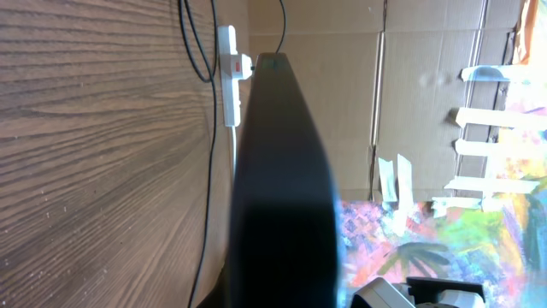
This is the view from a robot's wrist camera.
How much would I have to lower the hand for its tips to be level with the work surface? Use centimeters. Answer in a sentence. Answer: The drop is 14.5 cm.
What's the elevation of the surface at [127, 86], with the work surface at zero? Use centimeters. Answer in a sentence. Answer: Its height is 0.0 cm.
